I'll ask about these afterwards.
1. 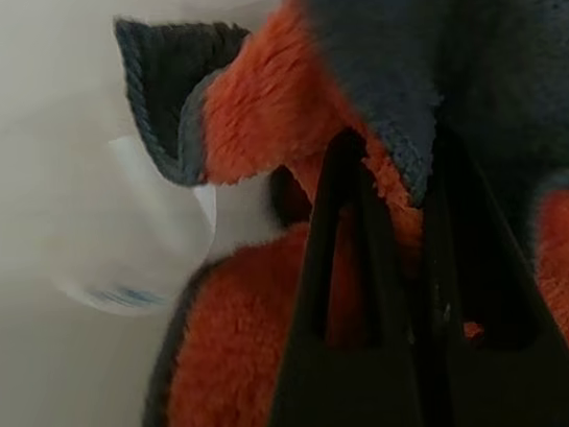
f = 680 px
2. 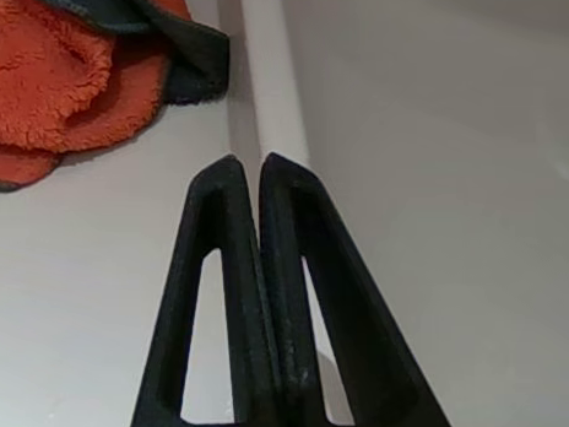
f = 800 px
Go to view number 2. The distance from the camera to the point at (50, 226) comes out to 31 cm.
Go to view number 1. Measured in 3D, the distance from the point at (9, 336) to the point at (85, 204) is 4 cm.
